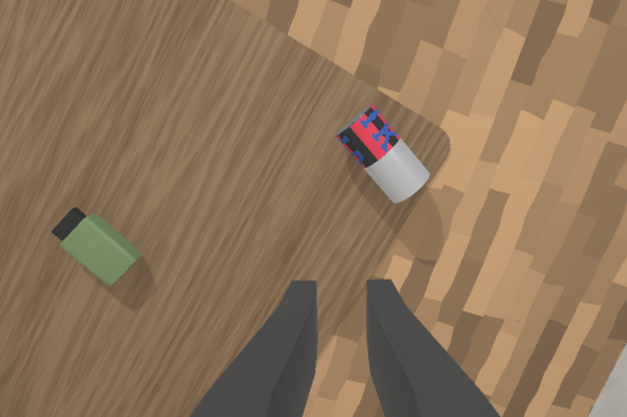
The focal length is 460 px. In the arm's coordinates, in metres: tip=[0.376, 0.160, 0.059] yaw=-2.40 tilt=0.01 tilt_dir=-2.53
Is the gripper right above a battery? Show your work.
Battery: pixel (383, 155)
Where the gripper would land: (337, 193)
Gap right in the image: about 0.024 m
Gap up in the image: about 0.026 m
Image right, in the arm's axes = (cos(yaw), sin(yaw)) = (cos(-2.40), sin(-2.40)) = (-0.737, -0.675)
Image up, in the arm's axes = (-sin(yaw), cos(yaw)) = (0.675, -0.737)
Move = gap right * image right + gap up * image up = 0.024 * (-0.737, -0.675) + 0.026 * (0.675, -0.737) = (0.000, -0.035) m
Target = tip + move = (0.376, 0.160) + (0.000, -0.035) = (0.376, 0.125) m
Distance to move = sqrt(0.000^2 + (-0.035)^2) = 0.035 m
Lined up (within 0.02 m)? 0.035 >= 0.02, so no
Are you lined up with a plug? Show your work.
Plug: pixel (95, 246)
Where the gripper would land: (337, 193)
Gap right in the image: about -0.139 m
Gap up in the image: about -0.026 m
Image right, in the arm's axes = (cos(yaw), sin(yaw)) = (cos(-2.40), sin(-2.40)) = (-0.737, -0.675)
Image up, in the arm's axes = (-sin(yaw), cos(yaw)) = (0.675, -0.737)
Move = gap right * image right + gap up * image up = -0.139 * (-0.737, -0.675) + (-0.026) * (0.675, -0.737) = (0.085, 0.113) m
Target = tip + move = (0.376, 0.160) + (0.085, 0.113) = (0.461, 0.273) m
Distance to move = sqrt(0.085^2 + 0.113^2) = 0.141 m
Lined up (within 0.02 m)? 0.141 >= 0.02, so no
